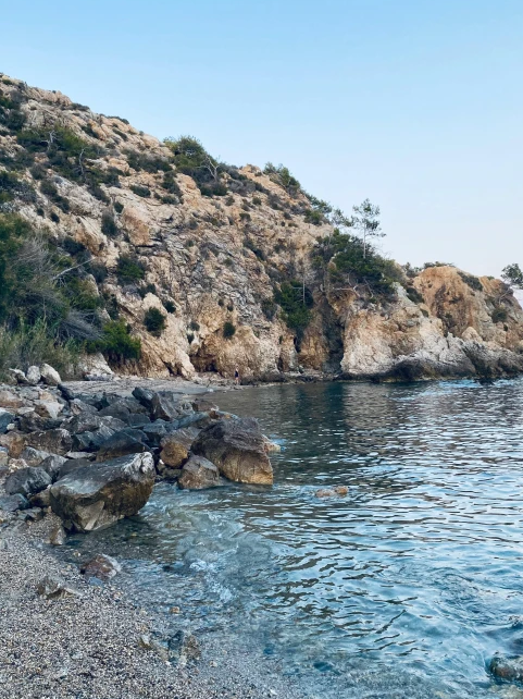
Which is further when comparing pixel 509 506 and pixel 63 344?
pixel 63 344

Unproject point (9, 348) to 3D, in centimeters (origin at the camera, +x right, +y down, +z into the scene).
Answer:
(-1228, -3, 2581)

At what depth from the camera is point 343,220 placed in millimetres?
69959

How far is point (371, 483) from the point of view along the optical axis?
1377 cm

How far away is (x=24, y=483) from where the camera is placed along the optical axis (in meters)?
11.2

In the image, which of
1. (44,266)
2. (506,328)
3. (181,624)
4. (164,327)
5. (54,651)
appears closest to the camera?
(54,651)

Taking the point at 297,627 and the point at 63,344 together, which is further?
the point at 63,344

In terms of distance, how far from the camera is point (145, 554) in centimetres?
886

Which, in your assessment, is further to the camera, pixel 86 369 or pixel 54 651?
pixel 86 369

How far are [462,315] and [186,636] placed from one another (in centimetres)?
6770

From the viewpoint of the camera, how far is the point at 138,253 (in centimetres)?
5277

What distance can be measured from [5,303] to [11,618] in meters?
26.9

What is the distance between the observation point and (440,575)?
8.04 m

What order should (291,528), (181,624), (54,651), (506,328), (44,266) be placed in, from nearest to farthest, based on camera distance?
(54,651)
(181,624)
(291,528)
(44,266)
(506,328)

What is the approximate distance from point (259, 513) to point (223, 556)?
2482 millimetres

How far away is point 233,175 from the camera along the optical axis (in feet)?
253

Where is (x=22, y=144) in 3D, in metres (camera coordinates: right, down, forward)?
(-25.14, -21.54, 55.98)

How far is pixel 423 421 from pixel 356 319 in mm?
36057

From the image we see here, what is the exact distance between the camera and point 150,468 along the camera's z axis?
11155 mm

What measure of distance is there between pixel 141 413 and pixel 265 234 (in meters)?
49.3

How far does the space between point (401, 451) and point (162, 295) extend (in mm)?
37469

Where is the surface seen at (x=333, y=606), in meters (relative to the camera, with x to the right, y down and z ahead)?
(0.94, 3.37, 7.01)

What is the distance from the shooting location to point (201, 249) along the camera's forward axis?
189 ft
